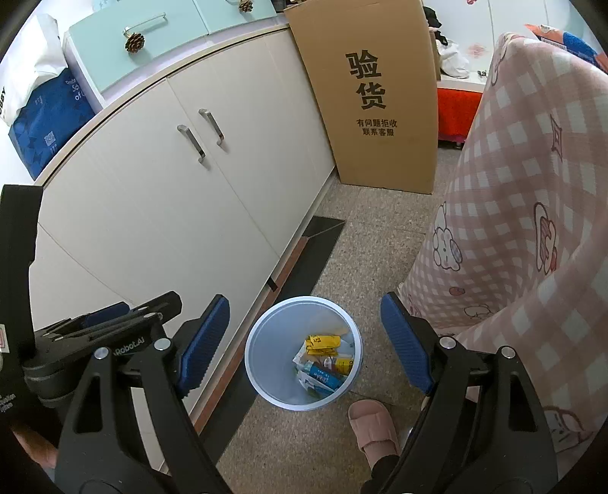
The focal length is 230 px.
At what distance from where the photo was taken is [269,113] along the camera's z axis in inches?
24.99

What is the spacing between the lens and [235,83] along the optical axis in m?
0.499

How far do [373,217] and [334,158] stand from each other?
1.034ft

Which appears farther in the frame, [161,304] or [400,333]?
[161,304]

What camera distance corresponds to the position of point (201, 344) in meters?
0.077

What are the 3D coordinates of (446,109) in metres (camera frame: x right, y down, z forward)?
(0.666, -0.583, 0.845)

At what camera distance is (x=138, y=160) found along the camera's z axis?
351 mm

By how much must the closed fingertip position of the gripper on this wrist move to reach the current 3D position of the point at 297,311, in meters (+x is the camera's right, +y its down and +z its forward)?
(-0.019, 0.145, 0.395)

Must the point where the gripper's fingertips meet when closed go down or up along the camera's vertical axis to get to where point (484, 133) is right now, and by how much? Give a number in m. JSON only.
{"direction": "up", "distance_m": 0.107}

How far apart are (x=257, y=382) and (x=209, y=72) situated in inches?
27.43

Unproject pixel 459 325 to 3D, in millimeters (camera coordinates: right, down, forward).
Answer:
(246, 146, 293)

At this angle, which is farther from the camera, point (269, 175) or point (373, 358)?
point (269, 175)

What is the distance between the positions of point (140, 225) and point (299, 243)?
0.630 m

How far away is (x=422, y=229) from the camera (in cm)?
80.2

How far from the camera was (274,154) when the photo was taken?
694mm

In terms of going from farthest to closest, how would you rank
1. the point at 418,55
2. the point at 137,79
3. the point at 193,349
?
the point at 418,55 > the point at 137,79 > the point at 193,349

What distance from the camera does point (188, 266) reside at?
0.504 metres

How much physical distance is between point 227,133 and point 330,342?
61.4 cm

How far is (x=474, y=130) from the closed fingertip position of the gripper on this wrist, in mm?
179

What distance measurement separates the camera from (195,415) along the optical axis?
0.541 m

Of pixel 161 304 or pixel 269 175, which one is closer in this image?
pixel 161 304

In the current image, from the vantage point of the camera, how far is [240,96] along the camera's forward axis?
526mm

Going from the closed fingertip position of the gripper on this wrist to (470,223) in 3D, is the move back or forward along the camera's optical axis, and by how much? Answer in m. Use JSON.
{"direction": "forward", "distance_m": 0.041}

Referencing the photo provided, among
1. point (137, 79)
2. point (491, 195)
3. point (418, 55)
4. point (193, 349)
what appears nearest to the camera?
point (193, 349)

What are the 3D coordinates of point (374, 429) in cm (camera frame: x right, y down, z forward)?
(16.7, 47.7, 40.4)

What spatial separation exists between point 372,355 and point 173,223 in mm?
623

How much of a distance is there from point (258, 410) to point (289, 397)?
0.797ft
